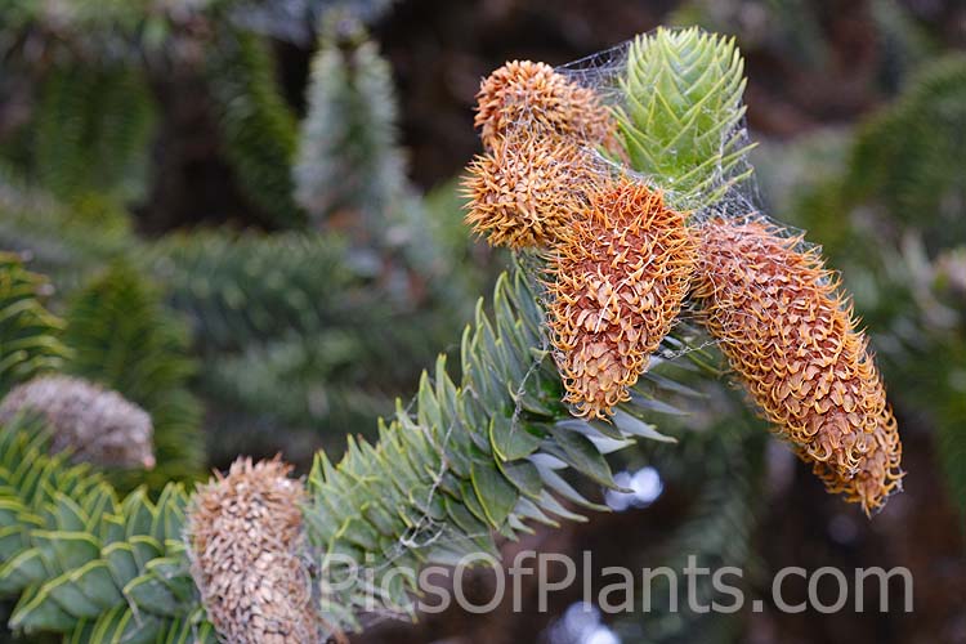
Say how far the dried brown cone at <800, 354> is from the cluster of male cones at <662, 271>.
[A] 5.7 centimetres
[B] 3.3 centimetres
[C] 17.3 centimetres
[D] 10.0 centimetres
[A] 5.7 centimetres
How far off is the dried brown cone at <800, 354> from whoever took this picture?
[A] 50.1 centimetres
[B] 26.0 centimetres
[A] 50.1 centimetres
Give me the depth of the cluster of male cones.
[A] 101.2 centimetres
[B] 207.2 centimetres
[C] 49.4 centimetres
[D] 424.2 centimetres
[C] 49.4 centimetres
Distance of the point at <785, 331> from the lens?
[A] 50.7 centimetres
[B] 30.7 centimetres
[A] 50.7 centimetres
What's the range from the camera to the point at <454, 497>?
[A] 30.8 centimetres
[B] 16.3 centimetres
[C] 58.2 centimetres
[C] 58.2 centimetres
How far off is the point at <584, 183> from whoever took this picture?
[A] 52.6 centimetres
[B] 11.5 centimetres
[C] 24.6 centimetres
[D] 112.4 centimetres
[A] 52.6 centimetres
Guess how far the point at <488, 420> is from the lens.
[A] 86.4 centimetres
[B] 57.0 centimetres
[B] 57.0 centimetres
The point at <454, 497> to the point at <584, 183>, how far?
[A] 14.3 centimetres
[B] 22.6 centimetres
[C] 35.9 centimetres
[A] 14.3 centimetres
